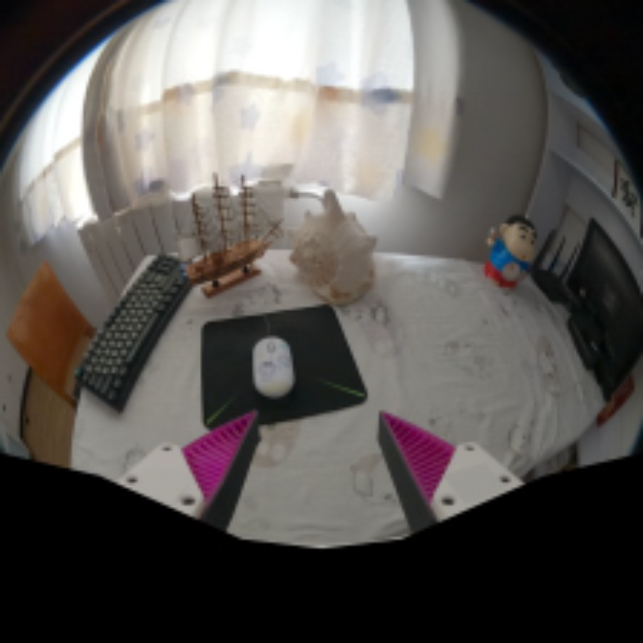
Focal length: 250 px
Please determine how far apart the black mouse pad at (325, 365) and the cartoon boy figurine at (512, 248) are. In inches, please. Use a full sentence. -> The estimated distance from the cartoon boy figurine at (512, 248) to the black mouse pad at (325, 365) is 23 inches.
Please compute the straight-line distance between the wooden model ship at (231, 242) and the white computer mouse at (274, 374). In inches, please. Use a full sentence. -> The estimated distance from the white computer mouse at (274, 374) to the wooden model ship at (231, 242) is 11 inches.
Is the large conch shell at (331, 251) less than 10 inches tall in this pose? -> yes
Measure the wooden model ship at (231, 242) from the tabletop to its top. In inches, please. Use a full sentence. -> As it sits, the wooden model ship at (231, 242) is 7 inches tall.
